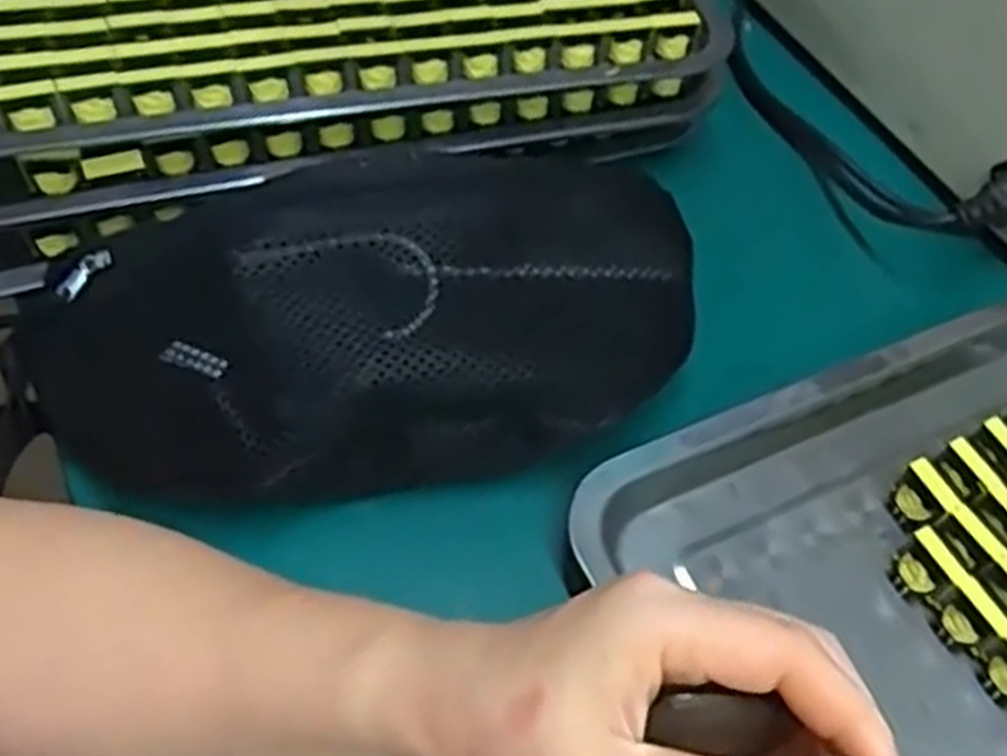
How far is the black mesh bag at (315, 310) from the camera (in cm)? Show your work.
Endpoints: (20, 370), (694, 272)
Real size ≈ 27.6 cm
Apparent size = √((694 − 20)² + (370 − 272)²) = 681 px
Focal length ≈ 1010 px
Depth = focal length × real size / apparent size = 1010 × 27.6 / 681 = 40.9 cm
